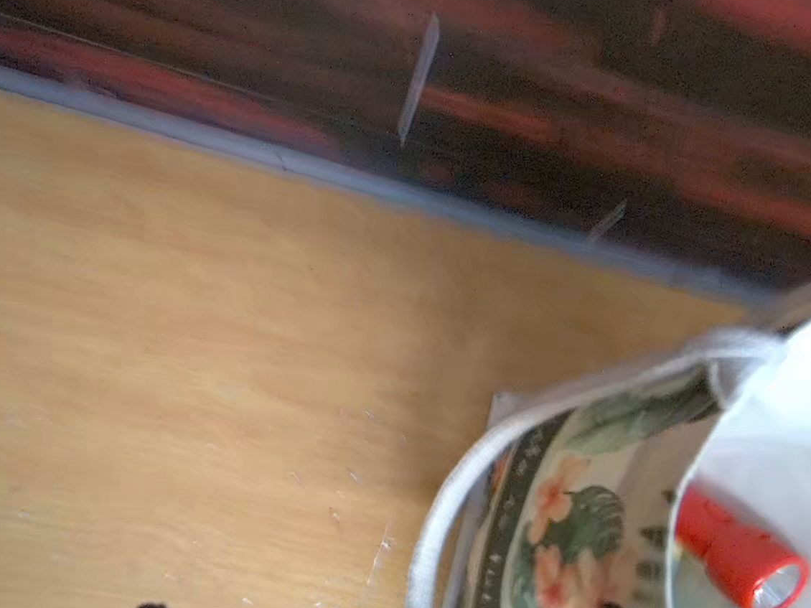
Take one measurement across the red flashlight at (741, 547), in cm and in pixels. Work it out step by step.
Real span ≈ 4.3 cm
Edge pixels: (712, 582), (759, 526)
Apparent span = √((759 − 712)² + (582 − 526)²) = 73 px
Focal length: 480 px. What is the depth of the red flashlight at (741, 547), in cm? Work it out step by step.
Depth = focal length × real span ÷ apparent span = 480 × 4.3 ÷ 73 = 28.3 cm
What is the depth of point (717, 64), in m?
0.318
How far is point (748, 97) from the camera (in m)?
0.335
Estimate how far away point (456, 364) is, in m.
0.429
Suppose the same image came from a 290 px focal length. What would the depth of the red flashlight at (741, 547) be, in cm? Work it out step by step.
Depth = focal length × real span ÷ apparent span = 290 × 4.3 ÷ 73 = 17.1 cm
